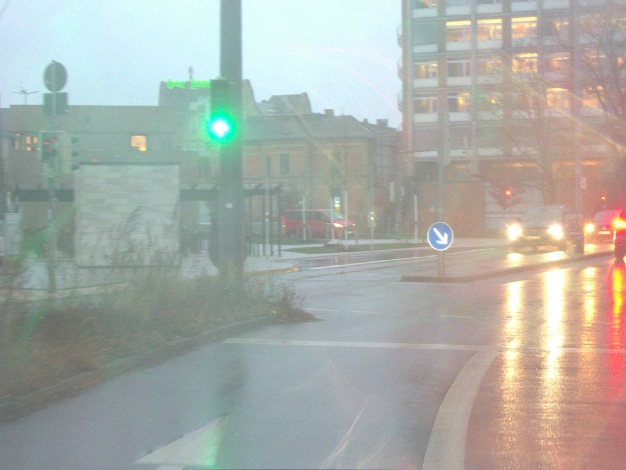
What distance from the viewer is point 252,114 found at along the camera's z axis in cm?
1842

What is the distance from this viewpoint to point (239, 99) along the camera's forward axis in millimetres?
18269

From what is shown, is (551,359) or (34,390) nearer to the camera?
(34,390)

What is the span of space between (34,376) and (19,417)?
85cm

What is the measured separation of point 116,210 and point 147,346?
23.5m

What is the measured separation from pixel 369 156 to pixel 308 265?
2.63 metres

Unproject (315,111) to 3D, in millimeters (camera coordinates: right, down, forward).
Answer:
(65, -2590, 28447)

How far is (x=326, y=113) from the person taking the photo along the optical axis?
28.4 m

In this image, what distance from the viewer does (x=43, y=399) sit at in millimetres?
10116

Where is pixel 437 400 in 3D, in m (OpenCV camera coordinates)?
(2.62, 3.47, 28.31)

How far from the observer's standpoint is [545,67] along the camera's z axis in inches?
1100

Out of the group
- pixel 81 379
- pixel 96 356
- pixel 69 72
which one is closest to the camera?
pixel 81 379

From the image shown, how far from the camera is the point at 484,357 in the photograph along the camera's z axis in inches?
1111

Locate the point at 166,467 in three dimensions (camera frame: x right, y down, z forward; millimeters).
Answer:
(-877, 1376, 7996)

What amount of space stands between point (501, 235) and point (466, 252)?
0.82 meters

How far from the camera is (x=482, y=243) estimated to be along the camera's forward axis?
28.3m

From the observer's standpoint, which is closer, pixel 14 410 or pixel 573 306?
pixel 14 410

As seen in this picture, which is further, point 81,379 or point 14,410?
point 81,379

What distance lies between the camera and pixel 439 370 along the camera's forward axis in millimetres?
28331

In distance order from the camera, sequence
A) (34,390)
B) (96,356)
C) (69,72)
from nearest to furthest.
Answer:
(34,390)
(96,356)
(69,72)

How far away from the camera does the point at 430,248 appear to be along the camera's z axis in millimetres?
28371

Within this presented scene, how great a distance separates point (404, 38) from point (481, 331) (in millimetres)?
6288

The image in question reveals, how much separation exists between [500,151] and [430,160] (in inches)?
57.9
